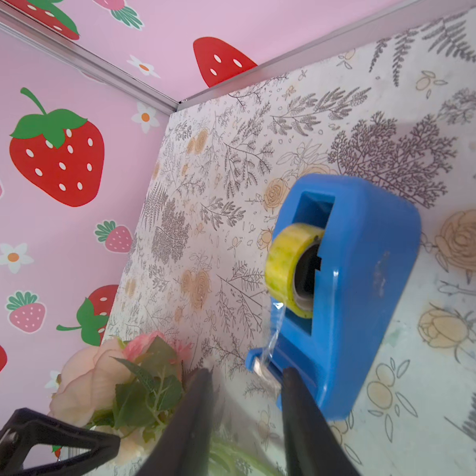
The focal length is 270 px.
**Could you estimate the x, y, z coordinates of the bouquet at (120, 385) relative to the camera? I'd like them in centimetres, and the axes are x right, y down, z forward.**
(-11.5, 12.9, 24.2)

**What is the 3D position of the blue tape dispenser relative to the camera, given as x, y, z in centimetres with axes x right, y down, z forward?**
(4.3, 0.5, 11.6)

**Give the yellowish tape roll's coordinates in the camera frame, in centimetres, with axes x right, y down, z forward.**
(1.9, 1.6, 12.2)

